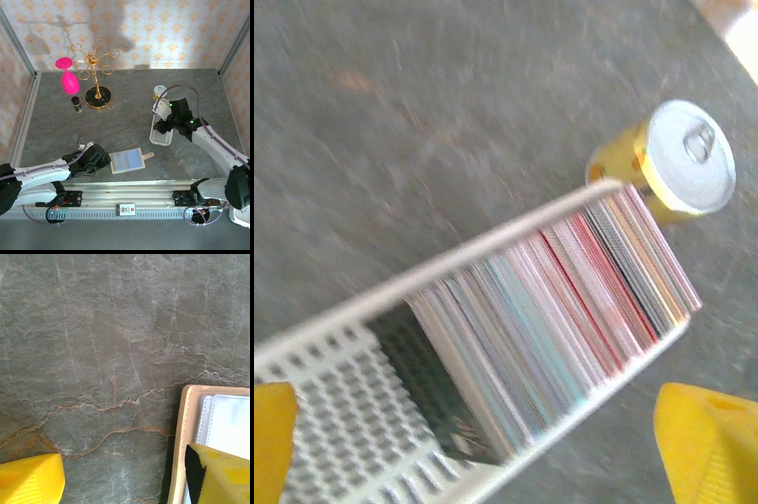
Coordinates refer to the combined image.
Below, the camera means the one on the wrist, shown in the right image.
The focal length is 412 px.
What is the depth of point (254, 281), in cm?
21.0
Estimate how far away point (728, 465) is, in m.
0.068
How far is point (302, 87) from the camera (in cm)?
24.1
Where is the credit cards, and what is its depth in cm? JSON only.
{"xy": [558, 315], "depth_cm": 20.5}
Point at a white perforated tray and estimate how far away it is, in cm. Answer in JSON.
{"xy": [347, 403], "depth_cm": 21.1}
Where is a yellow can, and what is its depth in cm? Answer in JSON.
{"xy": [677, 156], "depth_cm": 25.6}
